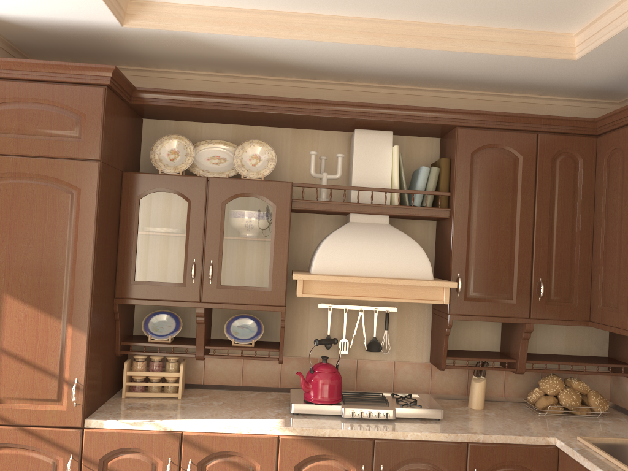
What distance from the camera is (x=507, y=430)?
2.43 metres

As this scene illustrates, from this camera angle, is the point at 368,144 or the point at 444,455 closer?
the point at 444,455

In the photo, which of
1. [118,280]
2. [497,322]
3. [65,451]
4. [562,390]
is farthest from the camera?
[497,322]

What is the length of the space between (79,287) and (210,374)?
0.90 meters

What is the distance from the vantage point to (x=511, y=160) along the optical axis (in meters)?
2.68

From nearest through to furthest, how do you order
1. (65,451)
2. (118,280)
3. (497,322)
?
(65,451)
(118,280)
(497,322)

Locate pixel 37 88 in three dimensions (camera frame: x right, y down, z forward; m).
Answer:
(-1.15, -0.61, 2.27)

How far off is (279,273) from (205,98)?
0.90 metres

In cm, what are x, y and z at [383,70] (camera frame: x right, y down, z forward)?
(35, -82, 270)

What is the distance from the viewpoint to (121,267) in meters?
2.56

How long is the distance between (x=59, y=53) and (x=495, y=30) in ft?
6.84

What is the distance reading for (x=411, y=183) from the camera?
2887mm

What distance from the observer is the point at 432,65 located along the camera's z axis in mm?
2587

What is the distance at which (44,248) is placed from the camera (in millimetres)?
2262

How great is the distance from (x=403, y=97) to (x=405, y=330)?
126cm

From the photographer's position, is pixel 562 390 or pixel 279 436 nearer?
pixel 279 436

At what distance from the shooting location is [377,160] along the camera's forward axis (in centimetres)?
276

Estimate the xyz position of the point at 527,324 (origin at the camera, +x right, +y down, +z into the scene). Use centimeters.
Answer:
(104, 43, 266)

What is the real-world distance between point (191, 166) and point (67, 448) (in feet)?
4.52

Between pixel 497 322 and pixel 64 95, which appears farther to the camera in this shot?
pixel 497 322

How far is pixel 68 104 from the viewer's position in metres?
2.28

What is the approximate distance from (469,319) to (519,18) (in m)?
1.37

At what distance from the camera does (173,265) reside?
8.49 feet
